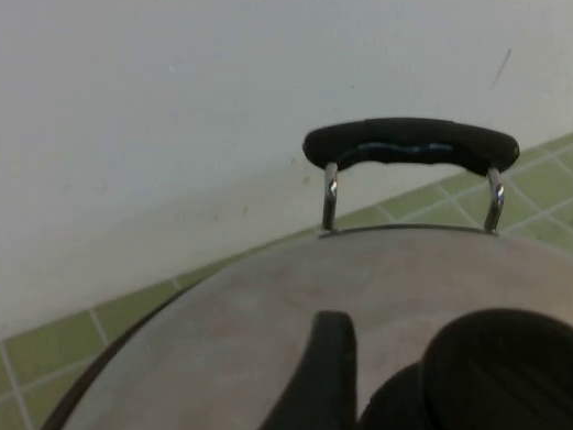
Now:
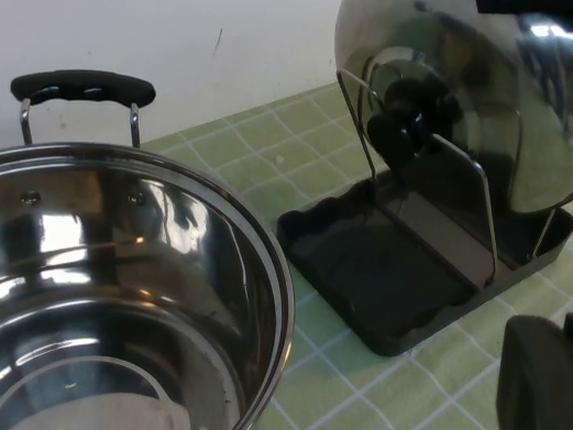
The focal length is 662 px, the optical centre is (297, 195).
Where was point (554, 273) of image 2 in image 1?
out of view
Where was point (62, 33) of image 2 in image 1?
[337, 64]
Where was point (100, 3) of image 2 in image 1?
[388, 23]
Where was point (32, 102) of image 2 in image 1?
[339, 169]
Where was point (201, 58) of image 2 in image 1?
[487, 91]
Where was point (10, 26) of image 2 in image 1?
[279, 58]
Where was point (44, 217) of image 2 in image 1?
hidden
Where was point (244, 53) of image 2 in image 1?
[538, 82]
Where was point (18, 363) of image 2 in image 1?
out of view
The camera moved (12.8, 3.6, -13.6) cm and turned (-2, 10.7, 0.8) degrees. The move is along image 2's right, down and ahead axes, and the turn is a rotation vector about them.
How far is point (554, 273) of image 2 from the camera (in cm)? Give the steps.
Same point in image 1: out of view, so can't triangulate
Depth by eye: about 56.0 cm
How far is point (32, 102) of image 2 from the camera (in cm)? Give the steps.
Same point in image 1: (339, 169)
Lens distortion: small
Without the rotation = (339, 169) rotated by (2, -10.7, -0.8) degrees = (214, 146)
Disparity in x = 214 - 32 = 182 px
Pixels from centre = 214 - 297 = -83 px
Depth = (focal length * move right - pixels from centre * move ahead) / disparity = (662 * 12.8 - (-83) * (-13.6)) / 182 = (8473.6 - 1128.8) / 182 = 7344.8 / 182 = 40.4 cm
